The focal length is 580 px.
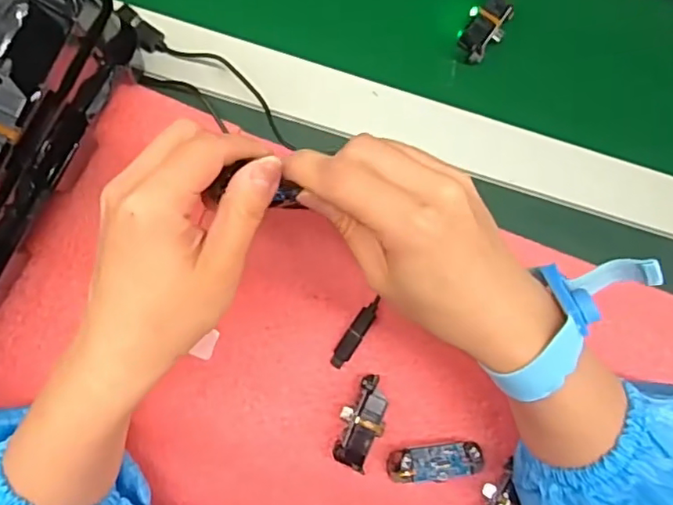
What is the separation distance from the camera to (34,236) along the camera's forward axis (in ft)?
1.162

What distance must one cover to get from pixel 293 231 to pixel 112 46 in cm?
14.7

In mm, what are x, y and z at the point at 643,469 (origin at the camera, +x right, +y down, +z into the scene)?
(146, 103, 277)

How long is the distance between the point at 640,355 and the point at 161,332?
31.2cm

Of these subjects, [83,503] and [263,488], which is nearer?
[83,503]

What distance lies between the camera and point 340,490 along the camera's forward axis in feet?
1.167

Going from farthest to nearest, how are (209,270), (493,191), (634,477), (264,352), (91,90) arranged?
(493,191) > (264,352) > (91,90) > (634,477) > (209,270)

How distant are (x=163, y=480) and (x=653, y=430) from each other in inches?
10.64

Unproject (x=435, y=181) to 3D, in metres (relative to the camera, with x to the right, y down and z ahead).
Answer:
(0.040, -0.029, 0.234)

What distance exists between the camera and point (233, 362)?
0.358 m

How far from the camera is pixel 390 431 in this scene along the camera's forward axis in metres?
0.368

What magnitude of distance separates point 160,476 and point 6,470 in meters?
0.110

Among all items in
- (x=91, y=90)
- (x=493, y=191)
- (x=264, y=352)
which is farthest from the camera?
(x=493, y=191)

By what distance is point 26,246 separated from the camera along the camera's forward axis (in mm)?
352

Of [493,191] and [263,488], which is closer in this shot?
[263,488]

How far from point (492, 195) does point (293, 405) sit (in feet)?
0.648

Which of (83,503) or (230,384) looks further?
(230,384)

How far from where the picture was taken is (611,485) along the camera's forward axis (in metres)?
0.281

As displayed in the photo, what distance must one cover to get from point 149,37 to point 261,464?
27.8 cm

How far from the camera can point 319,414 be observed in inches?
14.20

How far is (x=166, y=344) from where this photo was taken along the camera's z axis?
0.240 metres

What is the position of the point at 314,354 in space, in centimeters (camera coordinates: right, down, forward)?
(-1.3, 6.4, 36.5)

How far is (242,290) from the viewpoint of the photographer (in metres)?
0.360
